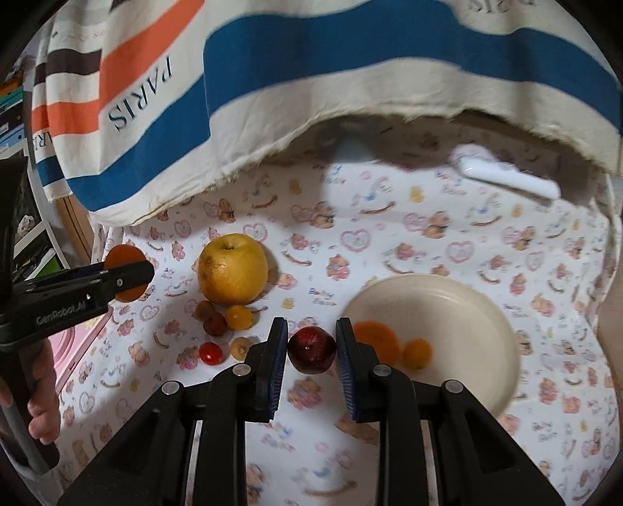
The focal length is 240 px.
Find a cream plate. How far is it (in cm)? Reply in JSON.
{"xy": [467, 307], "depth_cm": 22.9}
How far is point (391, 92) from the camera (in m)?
0.140
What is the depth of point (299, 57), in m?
0.138
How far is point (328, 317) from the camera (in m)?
0.262
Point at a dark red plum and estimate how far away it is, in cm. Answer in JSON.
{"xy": [312, 349], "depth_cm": 11.5}
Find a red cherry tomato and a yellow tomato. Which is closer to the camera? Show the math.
Red cherry tomato: at (210, 353), depth ≈ 21.0 cm
Yellow tomato: at (238, 317), depth ≈ 24.3 cm
Depths: 21.0 < 24.3
Closer to the camera: red cherry tomato
